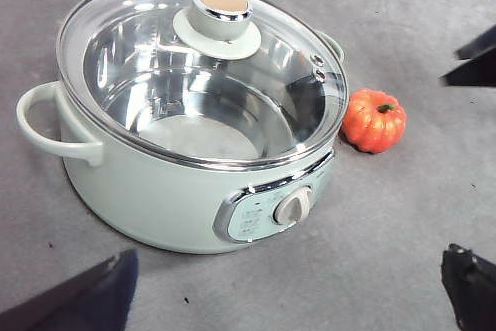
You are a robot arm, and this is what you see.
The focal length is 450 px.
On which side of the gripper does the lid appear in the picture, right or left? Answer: left
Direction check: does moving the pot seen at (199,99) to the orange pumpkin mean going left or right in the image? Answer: right
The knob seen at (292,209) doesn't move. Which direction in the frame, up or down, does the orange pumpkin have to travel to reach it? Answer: down
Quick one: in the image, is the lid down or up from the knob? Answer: up
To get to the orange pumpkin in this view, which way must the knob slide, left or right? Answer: right
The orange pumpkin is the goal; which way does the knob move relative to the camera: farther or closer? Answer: farther
